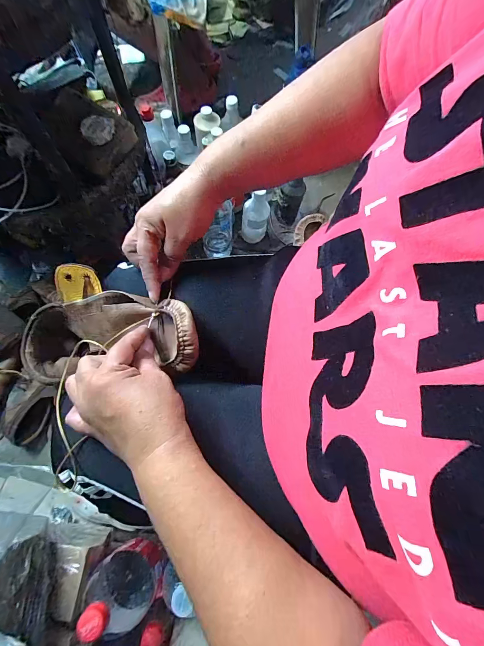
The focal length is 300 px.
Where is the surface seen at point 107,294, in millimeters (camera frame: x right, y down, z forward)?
(-139, -30, 312)

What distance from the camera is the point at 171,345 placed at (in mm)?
317

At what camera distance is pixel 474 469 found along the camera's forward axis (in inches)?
3.97

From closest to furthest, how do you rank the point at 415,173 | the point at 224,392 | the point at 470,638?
1. the point at 470,638
2. the point at 415,173
3. the point at 224,392

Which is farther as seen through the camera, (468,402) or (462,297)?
(462,297)

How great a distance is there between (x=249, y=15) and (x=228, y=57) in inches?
12.42

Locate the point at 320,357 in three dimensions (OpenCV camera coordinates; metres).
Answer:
(0.049, 0.022, 0.188)

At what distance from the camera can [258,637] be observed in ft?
0.52

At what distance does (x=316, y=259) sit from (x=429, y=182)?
0.09 meters

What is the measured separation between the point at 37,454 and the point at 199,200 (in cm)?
66.4

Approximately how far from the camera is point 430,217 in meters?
0.14

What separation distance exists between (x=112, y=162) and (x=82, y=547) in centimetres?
63.3

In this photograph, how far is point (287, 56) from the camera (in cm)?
110.1

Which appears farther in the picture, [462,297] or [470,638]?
[462,297]

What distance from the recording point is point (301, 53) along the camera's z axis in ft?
2.27

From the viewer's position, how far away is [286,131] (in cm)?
27.4

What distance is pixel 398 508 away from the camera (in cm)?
11.5

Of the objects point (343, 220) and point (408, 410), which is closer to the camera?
point (408, 410)

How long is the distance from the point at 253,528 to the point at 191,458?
62mm

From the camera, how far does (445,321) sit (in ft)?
0.43

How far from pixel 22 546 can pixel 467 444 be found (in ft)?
1.67

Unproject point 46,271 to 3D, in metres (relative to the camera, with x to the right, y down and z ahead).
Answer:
(-0.482, -0.126, 0.745)

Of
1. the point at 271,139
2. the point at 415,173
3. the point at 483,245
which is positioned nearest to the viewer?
the point at 483,245
